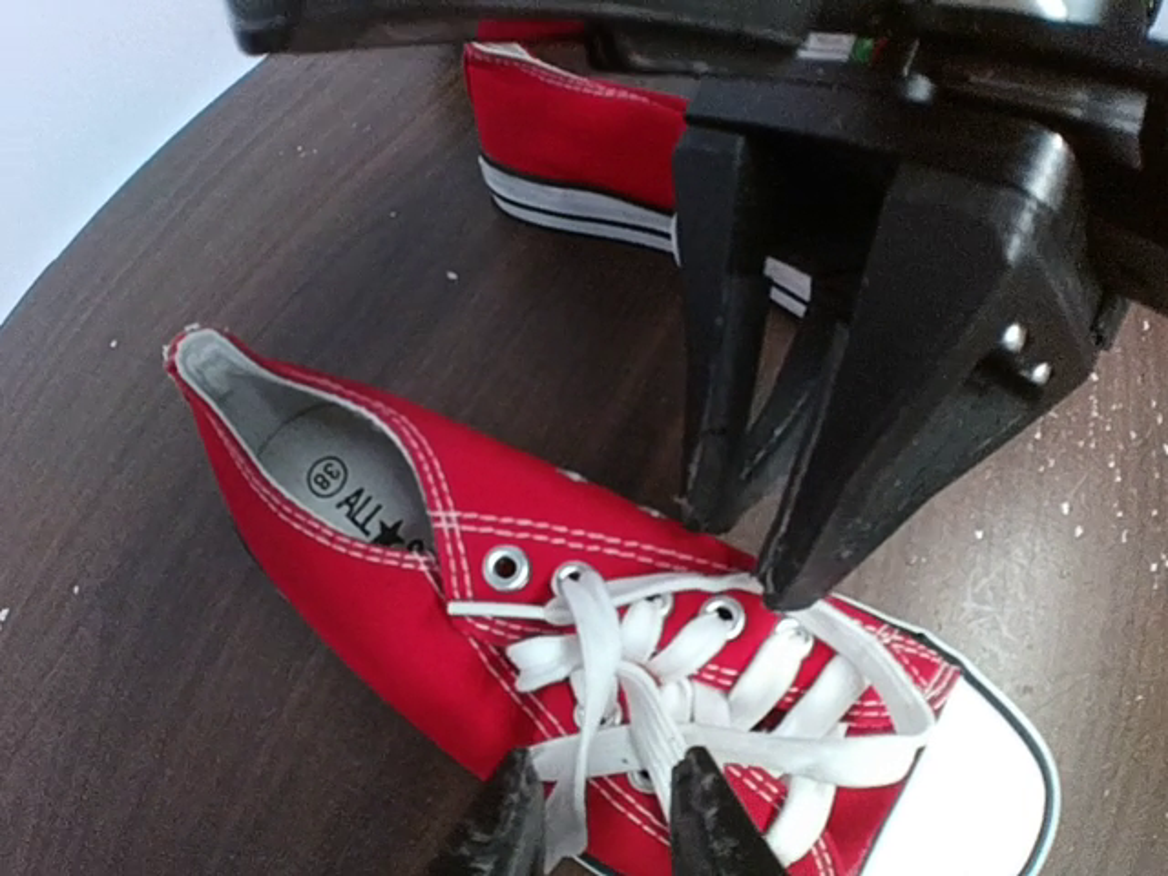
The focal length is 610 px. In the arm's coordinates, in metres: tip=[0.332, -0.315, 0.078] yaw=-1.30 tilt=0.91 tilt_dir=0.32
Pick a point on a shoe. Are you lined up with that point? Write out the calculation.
Shoe: at (517, 606)
Where the gripper would land, going straight down: (612, 771)
Offset right in the picture ≈ -0.020 m
Offset up in the picture ≈ 0.034 m
Picture right, in the arm's axes = (cos(yaw), sin(yaw)) = (cos(-1.30), sin(-1.30)) = (0.267, -0.964)
Picture up, in the arm's axes = (-sin(yaw), cos(yaw)) = (0.964, 0.267)
Move = offset right × picture right + offset up × picture up = -0.020 × (0.267, -0.964) + 0.034 × (0.964, 0.267) = (0.027, 0.028) m
Target = tip + move = (0.332, -0.315) + (0.027, 0.028) = (0.359, -0.287) m
Length of the move = √(0.027² + 0.028²) = 0.039 m
Lined up (within 0.02 m)? 0.039 ≥ 0.02, so no
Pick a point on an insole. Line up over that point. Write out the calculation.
Insole: at (334, 464)
Where the gripper would land, going straight down: (612, 771)
Offset right in the picture ≈ -0.084 m
Offset up in the picture ≈ 0.082 m
Picture right, in the arm's axes = (cos(yaw), sin(yaw)) = (cos(-1.30), sin(-1.30)) = (0.267, -0.964)
Picture up, in the arm's axes = (-sin(yaw), cos(yaw)) = (0.964, 0.267)
Move = offset right × picture right + offset up × picture up = -0.084 × (0.267, -0.964) + 0.082 × (0.964, 0.267) = (0.057, 0.103) m
Target = tip + move = (0.332, -0.315) + (0.057, 0.103) = (0.389, -0.212) m
Length of the move = √(0.057² + 0.103²) = 0.118 m
Lined up already (within 0.02 m)? 0.118 ≥ 0.02, so no
